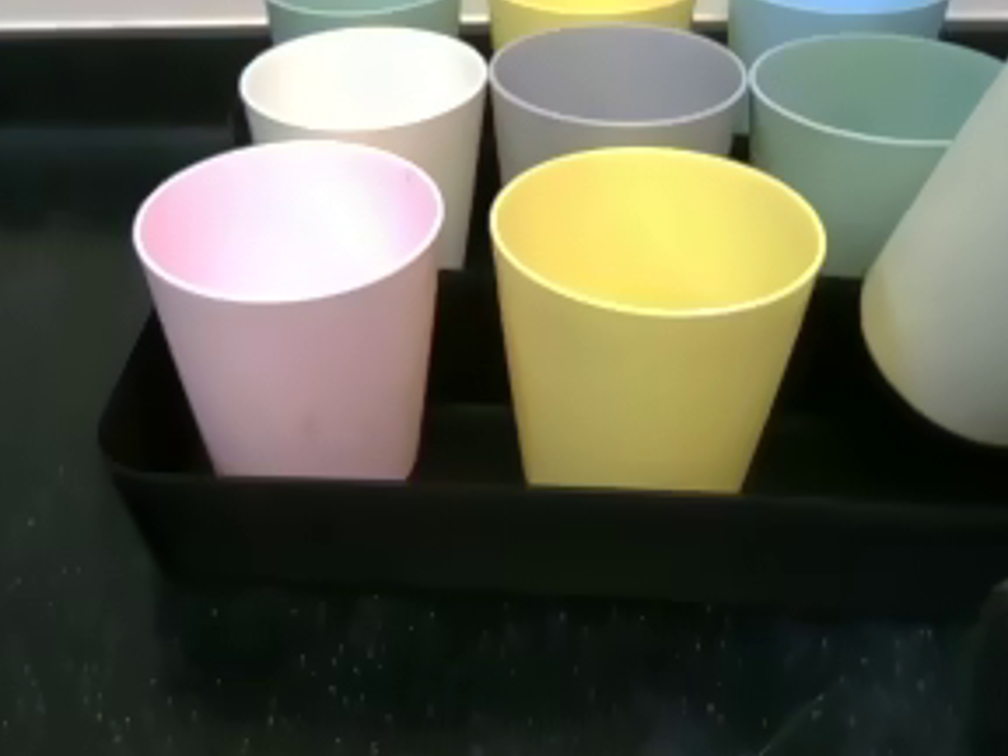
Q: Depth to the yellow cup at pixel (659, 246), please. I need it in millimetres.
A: 293 millimetres
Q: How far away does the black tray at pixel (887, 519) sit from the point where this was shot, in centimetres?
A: 24.3 centimetres
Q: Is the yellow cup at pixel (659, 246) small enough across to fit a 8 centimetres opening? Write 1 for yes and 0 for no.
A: 1
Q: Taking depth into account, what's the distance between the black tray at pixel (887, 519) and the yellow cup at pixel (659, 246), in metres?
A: 0.086 metres
